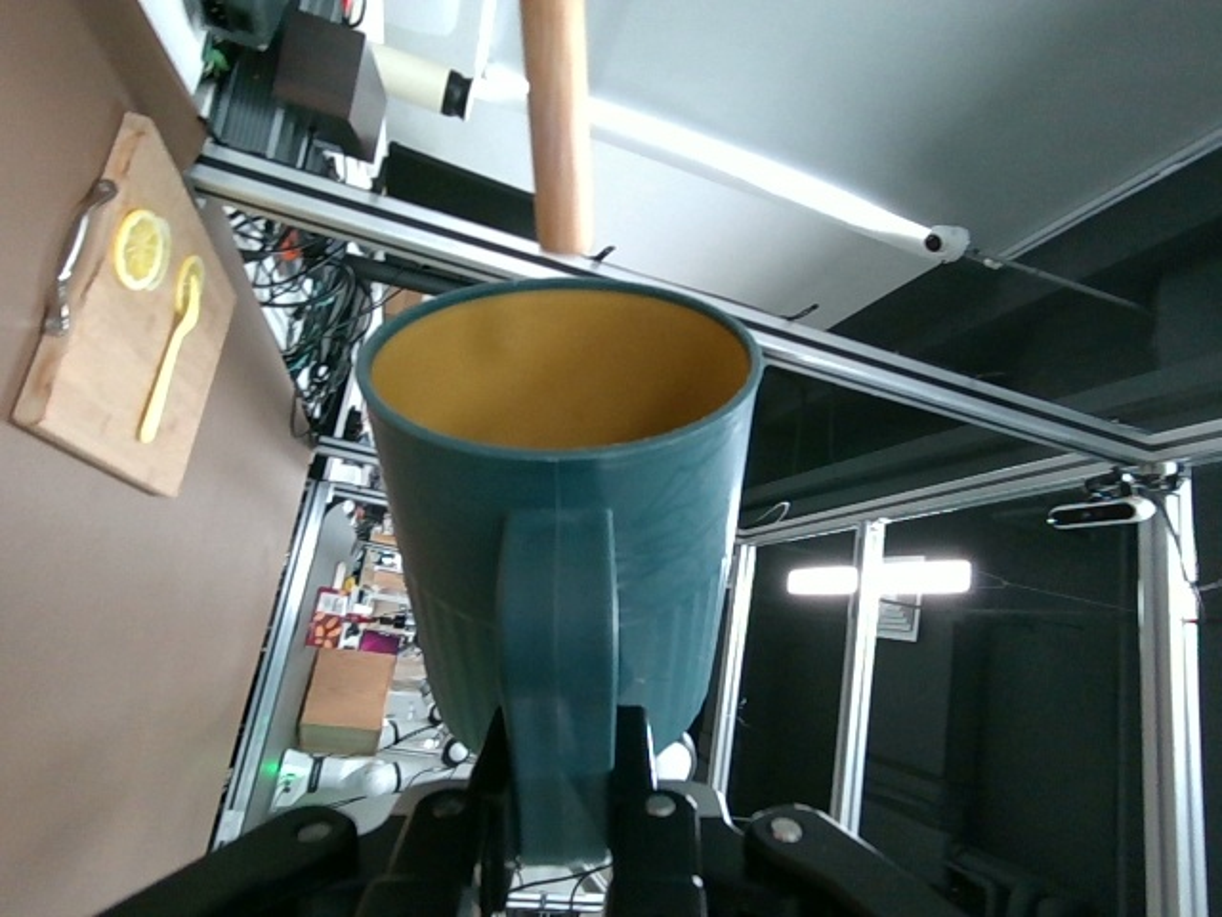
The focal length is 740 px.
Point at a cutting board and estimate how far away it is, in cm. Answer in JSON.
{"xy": [83, 400], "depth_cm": 53.1}
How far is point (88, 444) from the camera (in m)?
0.554
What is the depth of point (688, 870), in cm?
9.8
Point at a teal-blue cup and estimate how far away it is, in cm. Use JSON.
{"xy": [562, 421], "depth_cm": 19.0}
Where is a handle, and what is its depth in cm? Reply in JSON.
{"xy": [558, 48], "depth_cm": 23.3}
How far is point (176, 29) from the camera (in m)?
0.590
